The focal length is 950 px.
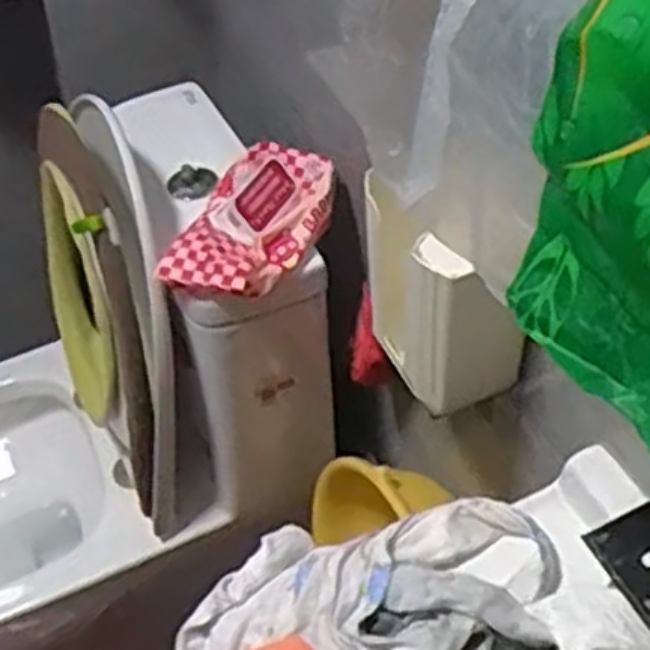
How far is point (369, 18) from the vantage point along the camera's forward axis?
0.349 meters

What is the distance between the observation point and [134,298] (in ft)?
3.093

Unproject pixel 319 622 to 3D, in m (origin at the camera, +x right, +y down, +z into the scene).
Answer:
(-0.002, 0.180, 0.613)

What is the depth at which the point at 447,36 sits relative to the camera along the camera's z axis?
0.345 metres

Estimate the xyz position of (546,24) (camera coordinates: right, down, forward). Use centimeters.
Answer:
(7.2, -9.8, 29.7)

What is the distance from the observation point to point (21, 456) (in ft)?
4.721

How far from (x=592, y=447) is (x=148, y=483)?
0.570 meters

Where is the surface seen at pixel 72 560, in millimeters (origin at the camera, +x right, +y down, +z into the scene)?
(-284, 263, 1155)

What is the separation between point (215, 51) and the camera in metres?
1.378

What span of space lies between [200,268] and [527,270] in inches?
23.70

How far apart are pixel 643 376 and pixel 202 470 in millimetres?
846

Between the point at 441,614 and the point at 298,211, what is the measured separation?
17.78 inches

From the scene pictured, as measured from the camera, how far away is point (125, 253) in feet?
3.012

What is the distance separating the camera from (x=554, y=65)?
0.957 feet

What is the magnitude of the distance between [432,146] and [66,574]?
902mm

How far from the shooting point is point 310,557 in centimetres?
65.0

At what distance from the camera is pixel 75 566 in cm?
114.5

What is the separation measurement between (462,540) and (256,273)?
1.123 ft
